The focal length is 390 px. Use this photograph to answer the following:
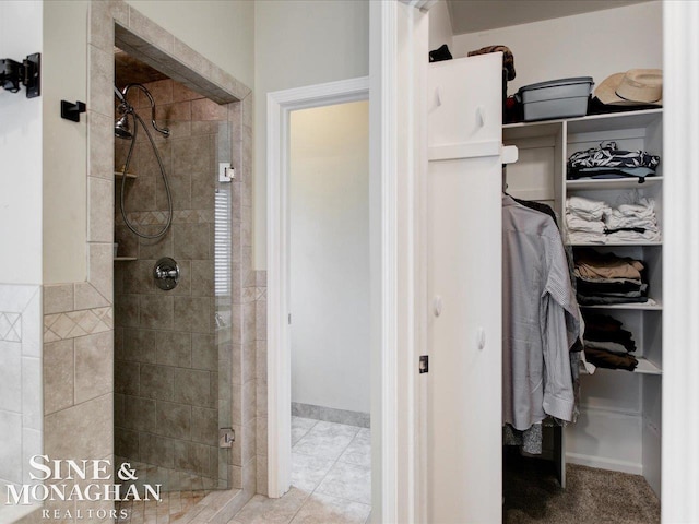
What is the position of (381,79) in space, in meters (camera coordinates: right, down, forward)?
(0.11, -0.60, 1.26)

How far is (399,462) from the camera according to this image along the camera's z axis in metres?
1.26

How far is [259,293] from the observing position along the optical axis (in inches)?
82.2

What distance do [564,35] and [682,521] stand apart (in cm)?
285

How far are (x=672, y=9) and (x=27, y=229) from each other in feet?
5.05

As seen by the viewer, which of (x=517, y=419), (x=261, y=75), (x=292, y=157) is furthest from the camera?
(x=292, y=157)

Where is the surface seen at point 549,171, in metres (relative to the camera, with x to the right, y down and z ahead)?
(1.29, -0.58, 2.47)

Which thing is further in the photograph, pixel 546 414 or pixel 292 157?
pixel 292 157

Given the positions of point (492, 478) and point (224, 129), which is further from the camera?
point (224, 129)

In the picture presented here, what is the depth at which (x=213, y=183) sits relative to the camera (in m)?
2.00

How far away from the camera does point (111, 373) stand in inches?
53.9

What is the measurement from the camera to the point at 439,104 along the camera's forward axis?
59.2 inches

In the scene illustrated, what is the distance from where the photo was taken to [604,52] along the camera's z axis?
2379mm

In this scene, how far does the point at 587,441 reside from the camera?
2.44 m

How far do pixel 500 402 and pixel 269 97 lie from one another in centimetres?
184

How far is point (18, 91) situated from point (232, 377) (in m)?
1.46

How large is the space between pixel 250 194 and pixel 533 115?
163cm

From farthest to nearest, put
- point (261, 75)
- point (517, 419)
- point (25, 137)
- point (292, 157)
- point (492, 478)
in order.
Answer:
1. point (292, 157)
2. point (261, 75)
3. point (517, 419)
4. point (492, 478)
5. point (25, 137)

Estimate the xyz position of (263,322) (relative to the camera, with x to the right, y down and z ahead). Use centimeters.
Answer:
(-46, 33, 208)

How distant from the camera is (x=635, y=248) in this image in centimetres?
235

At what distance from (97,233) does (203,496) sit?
4.67ft

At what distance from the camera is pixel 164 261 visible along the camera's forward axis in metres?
2.03

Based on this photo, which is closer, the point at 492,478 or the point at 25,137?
the point at 25,137
